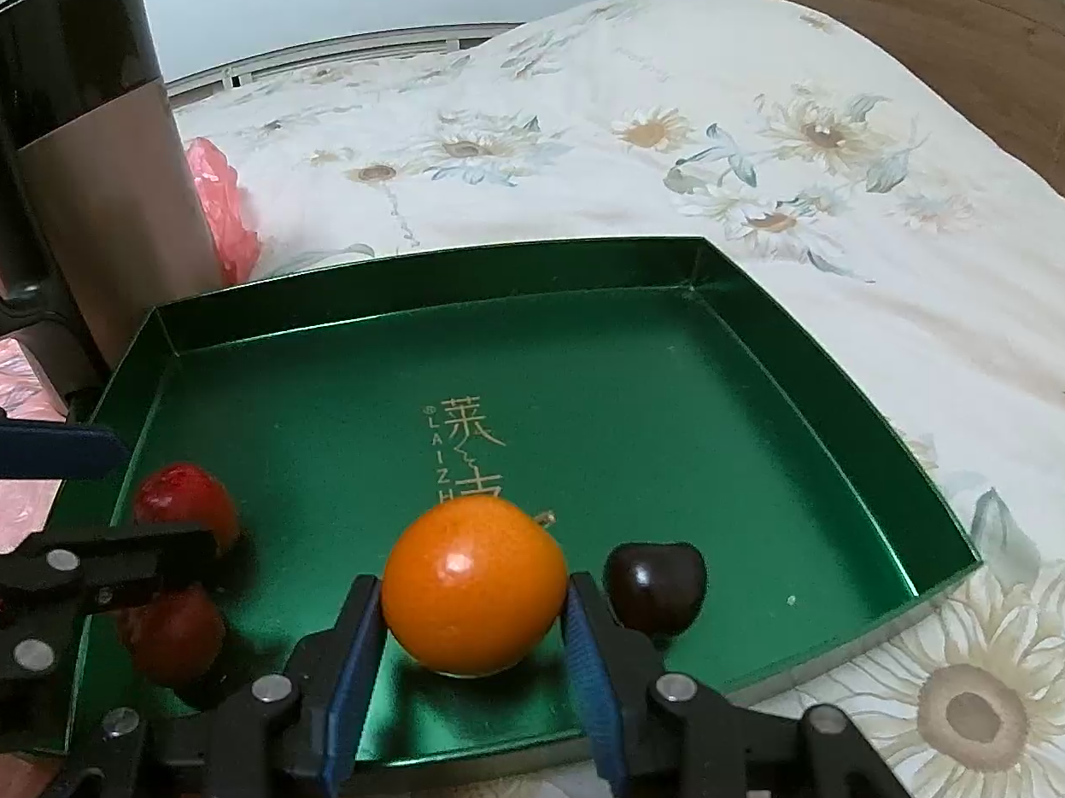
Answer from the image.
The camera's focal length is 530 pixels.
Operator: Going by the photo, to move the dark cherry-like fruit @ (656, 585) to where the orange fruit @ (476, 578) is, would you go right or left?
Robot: left
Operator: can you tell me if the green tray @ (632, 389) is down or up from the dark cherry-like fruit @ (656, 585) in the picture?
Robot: up
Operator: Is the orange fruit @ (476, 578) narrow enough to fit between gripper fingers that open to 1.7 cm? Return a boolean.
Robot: false
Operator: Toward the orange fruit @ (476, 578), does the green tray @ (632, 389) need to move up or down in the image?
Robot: down
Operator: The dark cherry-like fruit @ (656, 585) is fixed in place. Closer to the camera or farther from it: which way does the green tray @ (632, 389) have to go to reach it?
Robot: closer
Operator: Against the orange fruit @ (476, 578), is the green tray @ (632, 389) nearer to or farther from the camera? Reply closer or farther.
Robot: farther
